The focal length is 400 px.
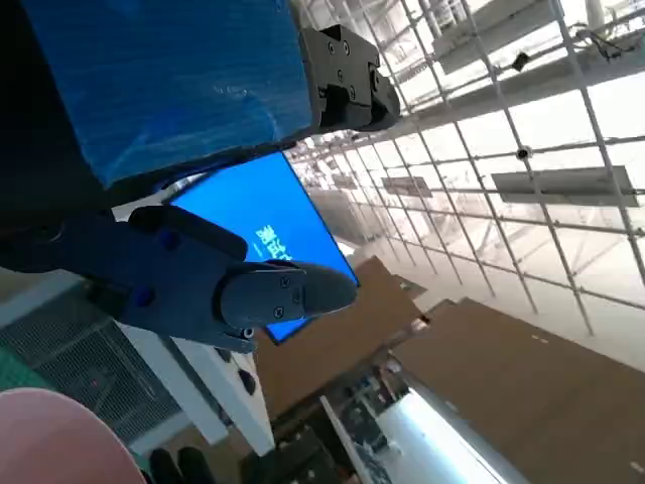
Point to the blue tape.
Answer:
(172,82)

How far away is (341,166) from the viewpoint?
18.333 feet

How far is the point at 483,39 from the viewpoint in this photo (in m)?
2.77

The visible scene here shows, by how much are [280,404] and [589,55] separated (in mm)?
2805

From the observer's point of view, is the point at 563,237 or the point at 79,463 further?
the point at 563,237

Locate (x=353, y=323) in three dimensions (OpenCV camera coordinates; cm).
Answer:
(23.3, 57.1, 287.6)

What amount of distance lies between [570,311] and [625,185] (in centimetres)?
110.7

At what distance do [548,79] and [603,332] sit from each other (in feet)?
5.94

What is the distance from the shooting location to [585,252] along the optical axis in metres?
3.03

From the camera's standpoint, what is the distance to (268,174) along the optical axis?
1.11m

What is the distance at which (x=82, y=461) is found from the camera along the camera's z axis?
0.30 m

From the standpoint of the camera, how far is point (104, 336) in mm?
1171

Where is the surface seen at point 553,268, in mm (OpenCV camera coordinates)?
(1976, 205, 3332)

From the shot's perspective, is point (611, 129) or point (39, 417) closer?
point (39, 417)

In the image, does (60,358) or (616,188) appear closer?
(60,358)

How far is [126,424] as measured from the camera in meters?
1.20

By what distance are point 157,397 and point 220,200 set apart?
660 mm

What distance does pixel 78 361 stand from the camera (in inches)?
45.29
